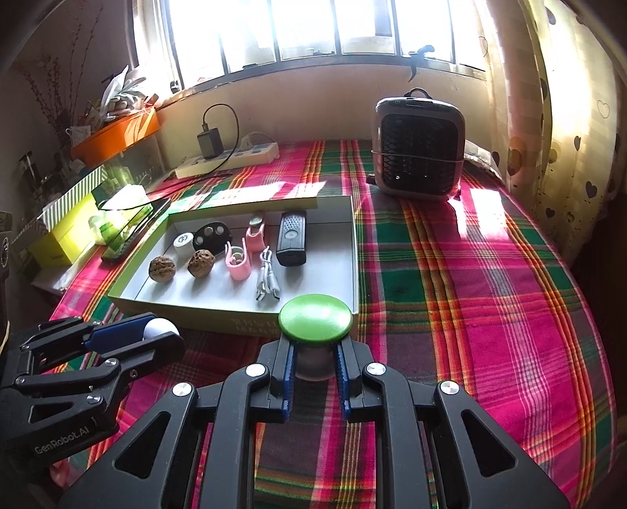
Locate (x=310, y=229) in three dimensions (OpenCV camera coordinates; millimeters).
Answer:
(-3, -28, 267)

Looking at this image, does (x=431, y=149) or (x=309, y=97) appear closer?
(x=431, y=149)

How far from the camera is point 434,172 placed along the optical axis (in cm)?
25.6

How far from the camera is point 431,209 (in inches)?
11.10

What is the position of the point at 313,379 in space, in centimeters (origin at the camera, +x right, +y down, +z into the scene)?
(0.0, 6.2, 10.9)

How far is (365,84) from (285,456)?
62.5cm

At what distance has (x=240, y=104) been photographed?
0.500 metres

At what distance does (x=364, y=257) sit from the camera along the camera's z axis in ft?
0.756

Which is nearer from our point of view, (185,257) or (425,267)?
(425,267)

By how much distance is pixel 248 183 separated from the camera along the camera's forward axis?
394 mm

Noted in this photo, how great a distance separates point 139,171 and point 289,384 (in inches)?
26.69

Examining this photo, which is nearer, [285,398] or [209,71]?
[285,398]

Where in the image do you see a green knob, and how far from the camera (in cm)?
[315,321], 10.1 cm

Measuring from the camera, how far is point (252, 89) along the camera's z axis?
475mm

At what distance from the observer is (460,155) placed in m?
0.233

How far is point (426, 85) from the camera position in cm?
41.0

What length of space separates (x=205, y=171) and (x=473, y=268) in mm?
535

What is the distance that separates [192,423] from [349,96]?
60.0 centimetres
